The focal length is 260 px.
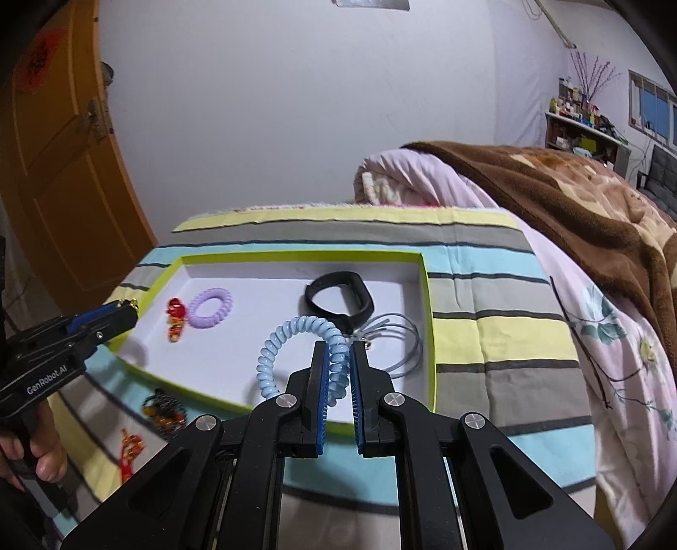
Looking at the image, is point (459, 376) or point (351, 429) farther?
point (459, 376)

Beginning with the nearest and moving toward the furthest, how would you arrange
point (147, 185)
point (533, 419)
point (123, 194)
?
point (533, 419)
point (123, 194)
point (147, 185)

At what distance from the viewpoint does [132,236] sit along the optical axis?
0.818m

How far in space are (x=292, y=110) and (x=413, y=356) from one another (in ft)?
3.988

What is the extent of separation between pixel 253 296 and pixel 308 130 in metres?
1.118

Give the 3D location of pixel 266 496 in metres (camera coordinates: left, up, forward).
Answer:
(0.015, -0.044, 0.039)

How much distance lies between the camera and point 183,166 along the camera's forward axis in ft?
3.340

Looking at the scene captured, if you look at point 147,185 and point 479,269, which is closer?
point 479,269

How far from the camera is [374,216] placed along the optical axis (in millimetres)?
343

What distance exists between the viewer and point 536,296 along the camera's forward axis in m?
0.196

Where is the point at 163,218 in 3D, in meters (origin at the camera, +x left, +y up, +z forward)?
(0.928, 0.356, 1.148)

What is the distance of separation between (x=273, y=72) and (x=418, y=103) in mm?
760

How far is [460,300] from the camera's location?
21.3cm

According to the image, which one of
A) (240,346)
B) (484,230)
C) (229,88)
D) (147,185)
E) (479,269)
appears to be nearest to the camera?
(240,346)

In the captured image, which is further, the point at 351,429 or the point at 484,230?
the point at 484,230

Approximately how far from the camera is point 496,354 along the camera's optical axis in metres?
0.165

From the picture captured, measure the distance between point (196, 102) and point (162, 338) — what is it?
1.171 metres

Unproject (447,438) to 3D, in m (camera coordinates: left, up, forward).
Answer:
(-0.032, -0.044, 0.060)

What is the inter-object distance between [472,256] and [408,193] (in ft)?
1.099

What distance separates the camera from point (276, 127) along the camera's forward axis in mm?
1038

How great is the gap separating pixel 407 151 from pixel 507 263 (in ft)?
1.481

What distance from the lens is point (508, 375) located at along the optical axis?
0.149m

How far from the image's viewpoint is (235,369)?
18.9cm
